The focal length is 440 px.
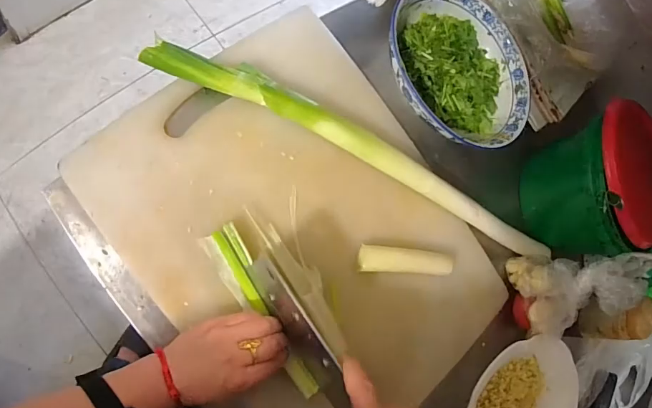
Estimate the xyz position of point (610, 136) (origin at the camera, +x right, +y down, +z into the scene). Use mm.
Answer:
(335, -77, 431)

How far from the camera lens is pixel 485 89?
1.677ft

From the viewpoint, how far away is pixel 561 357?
511 mm

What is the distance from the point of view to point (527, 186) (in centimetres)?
57.1

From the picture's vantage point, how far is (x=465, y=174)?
541mm

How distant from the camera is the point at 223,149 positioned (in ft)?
1.362

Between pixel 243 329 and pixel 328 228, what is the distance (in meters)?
0.140

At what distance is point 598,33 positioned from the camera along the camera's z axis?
51.0cm

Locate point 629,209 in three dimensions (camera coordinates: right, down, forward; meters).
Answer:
(0.369, 0.007, 0.440)

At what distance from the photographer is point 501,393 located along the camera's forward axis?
47.3cm

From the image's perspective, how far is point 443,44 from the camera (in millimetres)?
502

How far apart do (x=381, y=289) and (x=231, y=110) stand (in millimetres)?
240

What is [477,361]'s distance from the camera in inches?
19.78

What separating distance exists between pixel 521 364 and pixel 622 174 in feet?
0.867

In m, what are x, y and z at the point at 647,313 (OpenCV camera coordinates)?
(0.409, 0.133, 0.432)
